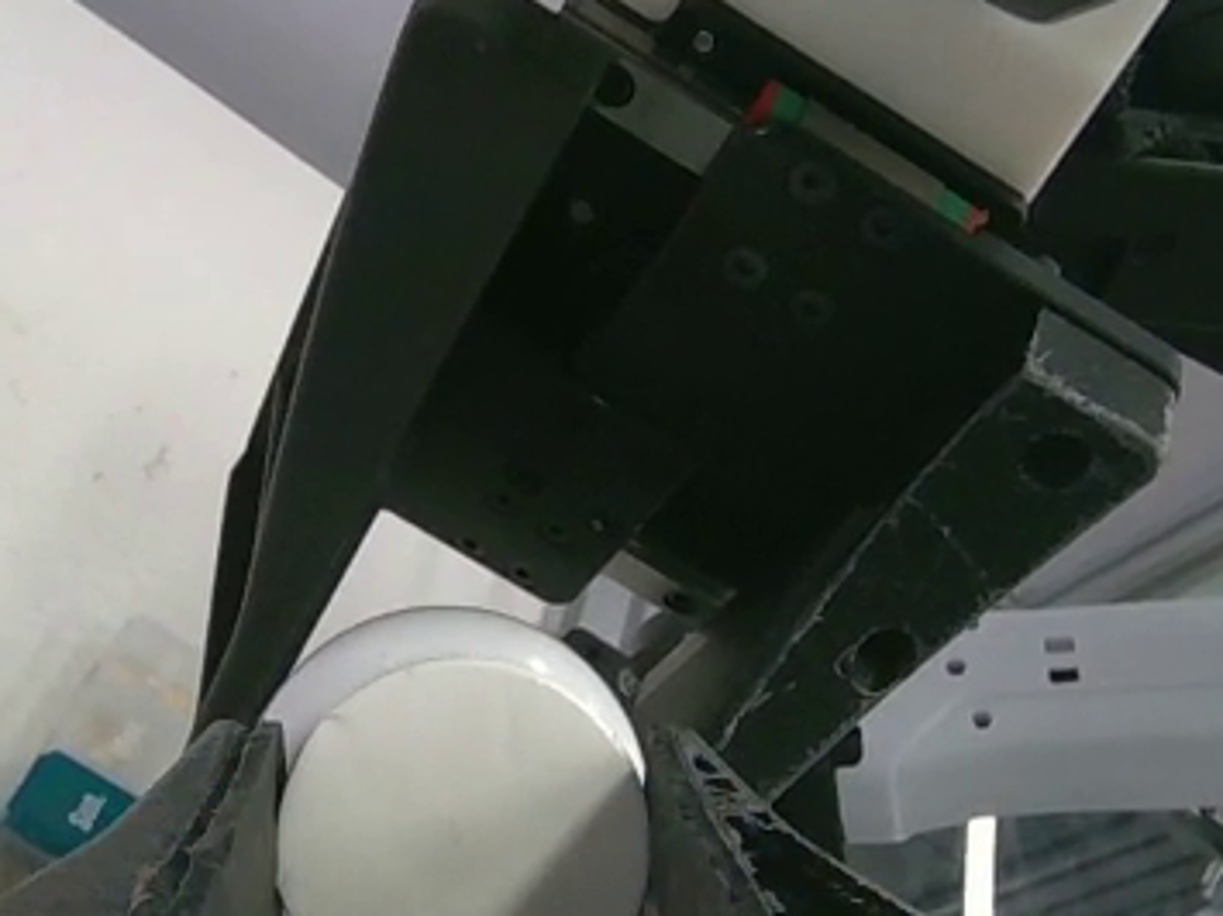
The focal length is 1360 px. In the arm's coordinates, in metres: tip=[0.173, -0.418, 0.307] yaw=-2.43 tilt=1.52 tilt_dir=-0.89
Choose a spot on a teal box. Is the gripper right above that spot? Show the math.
Teal box: pixel (67, 797)
Spot straight below the gripper: (471, 755)
Gap right in the image ≈ 0.012 m, ignoring height (the point only appears left of the landing spot because of the viewpoint)
Gap up in the image ≈ 0.112 m, ignoring height (the point only appears below the landing spot because of the viewpoint)
Image right, in the arm's axes = (cos(yaw), sin(yaw)) = (cos(-2.43), sin(-2.43)) = (-0.757, -0.653)
Image up, in the arm's axes = (-sin(yaw), cos(yaw)) = (0.653, -0.757)
Move = gap right × image right + gap up × image up = 0.012 × (-0.757, -0.653) + 0.112 × (0.653, -0.757) = (0.064, -0.093) m
Target = tip + move = (0.173, -0.418) + (0.064, -0.093) = (0.237, -0.511) m
Length of the move = √(0.064² + (-0.093)²) = 0.113 m
Lined up (within 0.02 m)? 0.113 ≥ 0.02, so no
